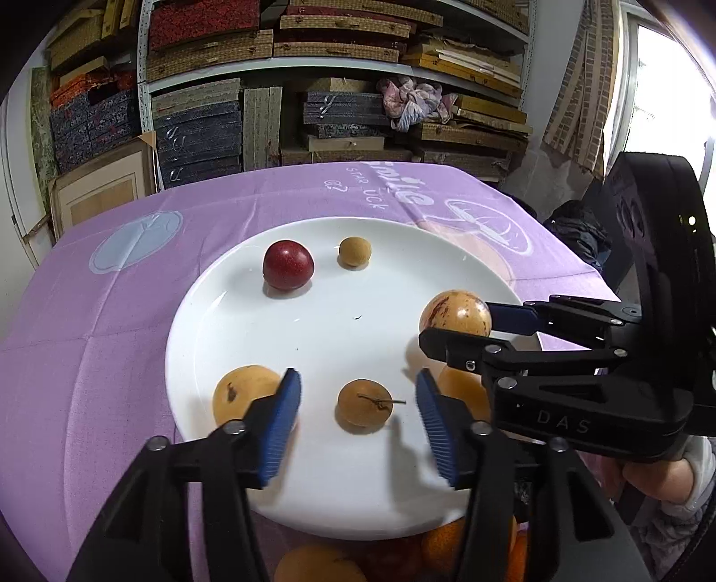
Distance of the small brown fruit @ [355, 250] from the lens in m? No need to be exact. Format: JSON
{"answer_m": 0.24}

How far is it from the red fruit @ [288, 271] over to the stem @ [380, 402] in m? No need to be exact. Format: JSON
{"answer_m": 0.12}

Let me know the depth of the white plate @ [339, 331]. Use m. No need to be exact. Format: JSON
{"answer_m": 0.20}

Distance from camera: which is greater, the stem @ [380, 402] or the red fruit @ [288, 271]? Format: JSON
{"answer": "red fruit"}

Find the distance between the spot at [336, 381] and the camera. Use m. No need to be exact. Format: JSON
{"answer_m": 0.17}

